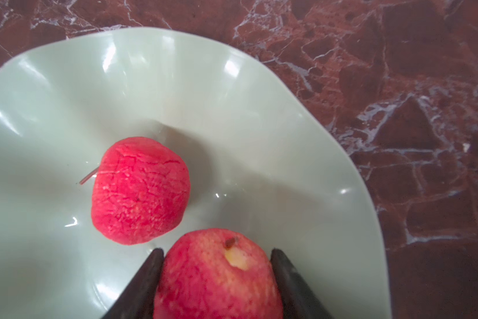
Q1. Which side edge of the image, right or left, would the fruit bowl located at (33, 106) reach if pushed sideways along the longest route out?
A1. right

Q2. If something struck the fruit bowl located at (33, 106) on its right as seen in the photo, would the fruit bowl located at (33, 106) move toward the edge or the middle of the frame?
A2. the edge

